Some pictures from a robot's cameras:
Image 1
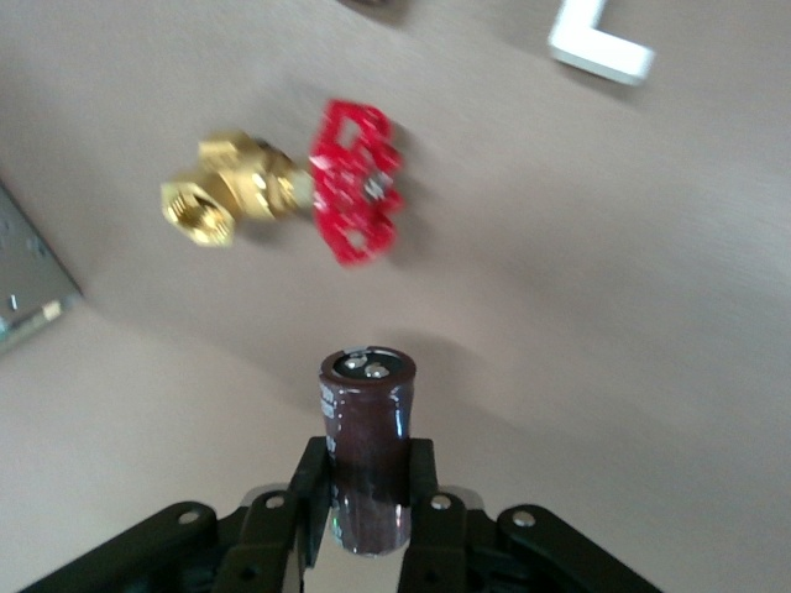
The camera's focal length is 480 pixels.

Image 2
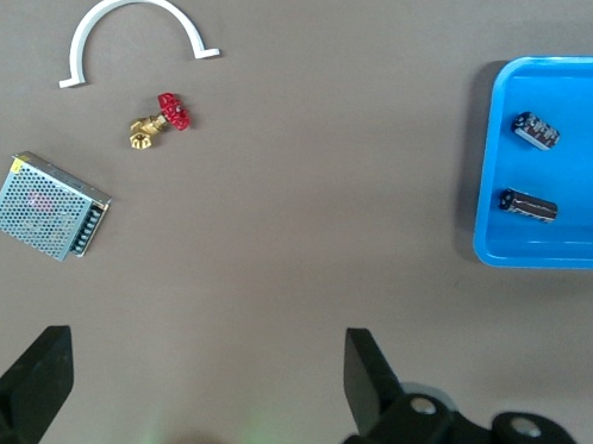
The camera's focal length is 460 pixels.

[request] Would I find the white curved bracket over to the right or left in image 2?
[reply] Left
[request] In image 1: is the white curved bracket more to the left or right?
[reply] Right
